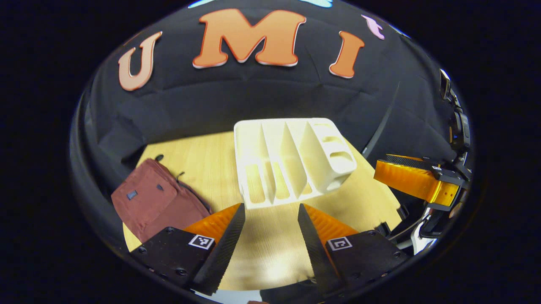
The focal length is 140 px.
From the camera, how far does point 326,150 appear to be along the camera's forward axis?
377mm

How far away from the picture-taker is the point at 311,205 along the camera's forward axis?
400 mm

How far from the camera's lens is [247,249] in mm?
281

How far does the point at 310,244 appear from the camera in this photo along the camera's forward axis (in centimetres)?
8.3

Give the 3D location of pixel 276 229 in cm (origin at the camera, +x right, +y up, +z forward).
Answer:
(1.7, -24.9, 33.6)

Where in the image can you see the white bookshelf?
(291, 160)

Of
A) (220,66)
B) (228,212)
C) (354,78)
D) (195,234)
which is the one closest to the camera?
(195,234)

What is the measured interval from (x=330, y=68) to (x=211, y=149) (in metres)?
0.664

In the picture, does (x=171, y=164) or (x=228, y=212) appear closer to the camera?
(x=228, y=212)

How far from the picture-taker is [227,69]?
364 millimetres

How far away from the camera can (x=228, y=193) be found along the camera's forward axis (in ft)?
1.382

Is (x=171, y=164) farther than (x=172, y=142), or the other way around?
(x=172, y=142)

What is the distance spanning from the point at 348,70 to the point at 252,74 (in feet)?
1.319

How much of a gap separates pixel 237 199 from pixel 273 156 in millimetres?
236

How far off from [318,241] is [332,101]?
648mm

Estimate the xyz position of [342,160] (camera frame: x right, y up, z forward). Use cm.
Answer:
(21.7, -2.2, 36.2)

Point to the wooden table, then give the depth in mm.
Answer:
(202, 156), 545 mm

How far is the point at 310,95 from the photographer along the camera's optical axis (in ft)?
1.744

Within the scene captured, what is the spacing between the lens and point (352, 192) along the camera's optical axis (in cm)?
42.7

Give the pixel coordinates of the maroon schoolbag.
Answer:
[157, 207]
